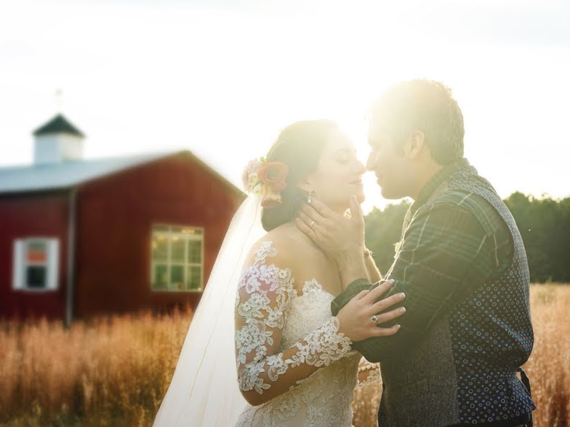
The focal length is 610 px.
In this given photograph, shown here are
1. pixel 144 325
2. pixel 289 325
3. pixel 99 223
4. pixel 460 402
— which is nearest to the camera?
pixel 460 402

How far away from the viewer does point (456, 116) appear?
272cm

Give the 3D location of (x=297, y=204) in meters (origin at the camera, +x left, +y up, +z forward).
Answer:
(-0.07, 0.05, 3.29)

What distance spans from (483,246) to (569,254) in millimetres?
16578

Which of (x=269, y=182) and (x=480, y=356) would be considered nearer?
(x=480, y=356)

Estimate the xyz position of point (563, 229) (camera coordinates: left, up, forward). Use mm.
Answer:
(-6748, -398, 14714)

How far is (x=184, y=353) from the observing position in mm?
3885

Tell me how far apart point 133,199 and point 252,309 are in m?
16.0

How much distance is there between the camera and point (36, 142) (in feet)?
74.0

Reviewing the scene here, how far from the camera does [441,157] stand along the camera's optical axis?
269cm

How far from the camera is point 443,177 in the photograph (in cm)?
264

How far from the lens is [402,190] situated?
283cm

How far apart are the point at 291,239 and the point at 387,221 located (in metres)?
3.58

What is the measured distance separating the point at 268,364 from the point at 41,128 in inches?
867

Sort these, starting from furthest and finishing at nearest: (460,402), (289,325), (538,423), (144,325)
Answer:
1. (144,325)
2. (538,423)
3. (289,325)
4. (460,402)

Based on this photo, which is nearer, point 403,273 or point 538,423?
point 403,273

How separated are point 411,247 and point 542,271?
1365 cm

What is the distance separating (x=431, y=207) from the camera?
2395 millimetres

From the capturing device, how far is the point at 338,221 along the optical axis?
2.84 m

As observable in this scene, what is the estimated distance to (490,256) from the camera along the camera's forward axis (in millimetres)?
2343

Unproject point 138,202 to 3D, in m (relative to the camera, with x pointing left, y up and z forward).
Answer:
(4.40, 0.34, 18.23)

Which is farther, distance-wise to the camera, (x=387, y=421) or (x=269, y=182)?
(x=269, y=182)

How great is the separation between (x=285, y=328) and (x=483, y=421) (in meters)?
1.03
